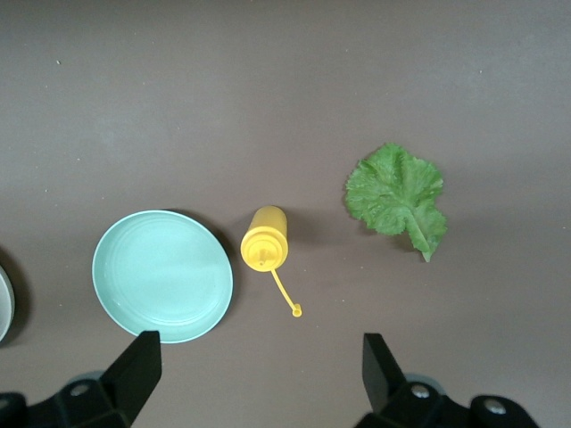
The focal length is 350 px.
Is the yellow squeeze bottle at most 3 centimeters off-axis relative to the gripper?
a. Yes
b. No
a.
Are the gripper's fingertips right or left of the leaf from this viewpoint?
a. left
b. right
a.
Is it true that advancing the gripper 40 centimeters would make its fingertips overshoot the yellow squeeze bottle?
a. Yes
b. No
a.
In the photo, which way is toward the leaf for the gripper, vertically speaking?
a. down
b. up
b.
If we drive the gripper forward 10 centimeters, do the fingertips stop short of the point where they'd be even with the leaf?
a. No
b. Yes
b.
